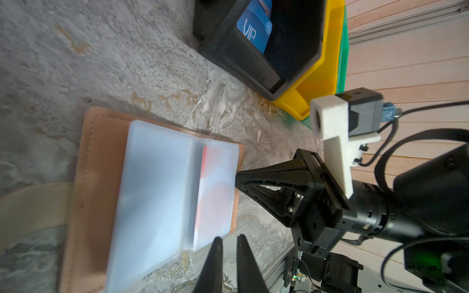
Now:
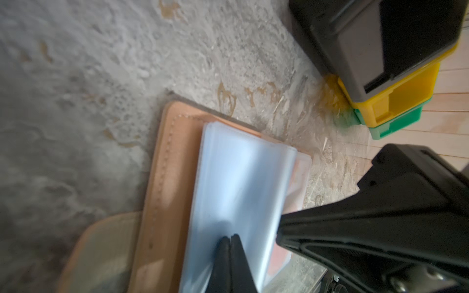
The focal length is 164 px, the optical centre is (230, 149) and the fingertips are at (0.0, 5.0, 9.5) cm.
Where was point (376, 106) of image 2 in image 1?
[291, 103]
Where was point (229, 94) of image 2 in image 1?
[143, 100]
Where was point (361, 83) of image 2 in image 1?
[263, 86]
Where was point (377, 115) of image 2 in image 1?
[300, 111]
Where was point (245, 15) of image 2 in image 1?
[150, 45]
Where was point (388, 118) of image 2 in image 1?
[308, 112]
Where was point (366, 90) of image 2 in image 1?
[271, 91]
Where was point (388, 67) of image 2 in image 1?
[282, 74]
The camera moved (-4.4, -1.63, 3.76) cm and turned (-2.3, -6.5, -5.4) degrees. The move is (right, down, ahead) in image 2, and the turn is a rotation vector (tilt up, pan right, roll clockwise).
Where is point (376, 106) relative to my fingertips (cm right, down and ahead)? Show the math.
In image 1: (291, 103)
Lens distortion: small
Without the rotation = (291, 103) rotated by (2.3, 6.5, 5.4) degrees = (319, 100)
Disparity in x = 319 - 376 = -57 px
Pixels from centre = 319 - 230 = 89 px
Depth = (focal length × move right - pixels from centre × move ahead) / disparity = (164 × (-4.4) - 89 × 3.76) / (-57) = (-721.6 - 334.64) / (-57) = -1056.24 / (-57) = 18.5 cm
Right of the camera ≈ 16.6 cm
Down from the camera ≈ -4.6 cm
From the fingertips = (right, down, depth) - fingertips = (16.6, -4.6, 18.5) - (0.0, 5.0, 9.5) = (16.6, -9.6, 9.0) cm
Is that point where the fingertips would close? no
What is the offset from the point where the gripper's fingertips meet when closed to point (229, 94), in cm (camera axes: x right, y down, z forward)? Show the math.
In image 1: (143, 100)
Lens distortion: small
Without the rotation = (143, 100) rotated by (2.3, 6.5, 5.4) degrees = (170, 89)
Disparity in x = 170 - 229 = -59 px
Pixels from centre = 170 - 230 = -60 px
Depth = (focal length × move right - pixels from centre × move ahead) / disparity = (164 × (-4.4) - (-60) × 3.76) / (-59) = (-721.6 - (-225.6)) / (-59) = -496 / (-59) = 8.4 cm
Right of the camera = (x - centre x) × depth / focal length = (229 - 230) × 8.4 / 164 = -0.1 cm
Down from the camera = (y - centre y) × depth / focal length = (94 - 149) × 8.4 / 164 = -2.8 cm
From the fingertips = (right, down, depth) - fingertips = (-0.1, -2.8, 8.4) - (0.0, 5.0, 9.5) = (-0.1, -7.8, -1.1) cm
Is that point where the fingertips would close? no
